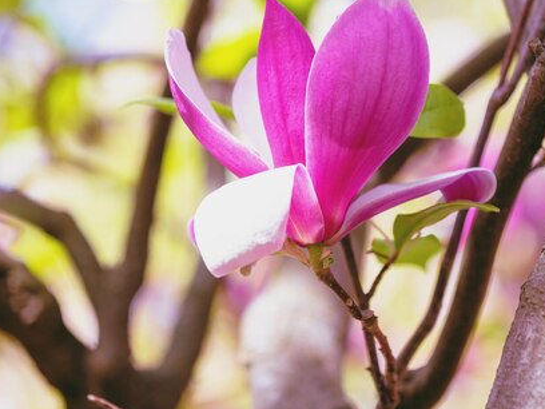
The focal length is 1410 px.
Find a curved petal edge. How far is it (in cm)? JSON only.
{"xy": [414, 190], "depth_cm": 52.1}
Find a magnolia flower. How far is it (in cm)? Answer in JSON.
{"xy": [313, 130], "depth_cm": 50.2}
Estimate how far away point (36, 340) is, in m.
0.78
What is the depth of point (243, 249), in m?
0.46
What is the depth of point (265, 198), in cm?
47.0
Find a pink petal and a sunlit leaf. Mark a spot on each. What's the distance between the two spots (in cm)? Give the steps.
Pink petal: at (362, 95), depth ≈ 49.7 cm
Sunlit leaf: at (430, 218), depth ≈ 53.4 cm
Offset in the image plane ≈ 5.2 cm
Depth offset = 53.4 - 49.7 = 3.7 cm
Distance = sqrt(offset in the image plane^2 + depth offset^2) = sqrt(5.2^2 + 3.7^2) = 6.4 cm
